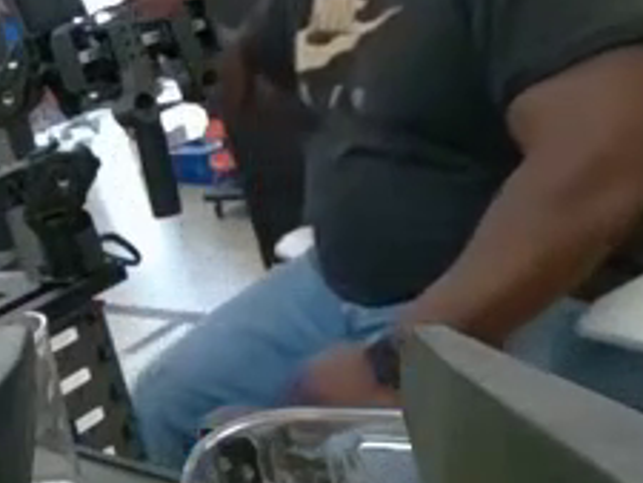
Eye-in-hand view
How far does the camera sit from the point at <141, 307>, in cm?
339.0
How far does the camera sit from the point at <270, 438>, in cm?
44.8
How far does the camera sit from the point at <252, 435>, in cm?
45.1
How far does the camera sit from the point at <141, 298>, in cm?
349.9
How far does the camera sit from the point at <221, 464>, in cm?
46.3
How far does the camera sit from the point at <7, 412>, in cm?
8.2
